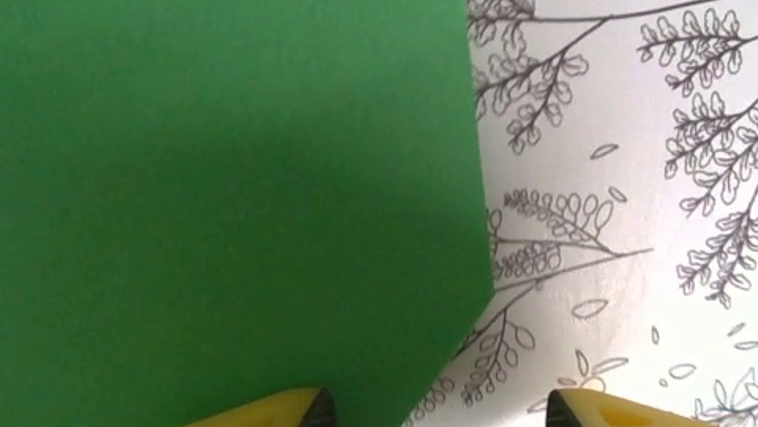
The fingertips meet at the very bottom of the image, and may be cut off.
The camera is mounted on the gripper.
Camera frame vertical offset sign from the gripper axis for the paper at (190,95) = up
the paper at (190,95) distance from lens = 8.5 centimetres
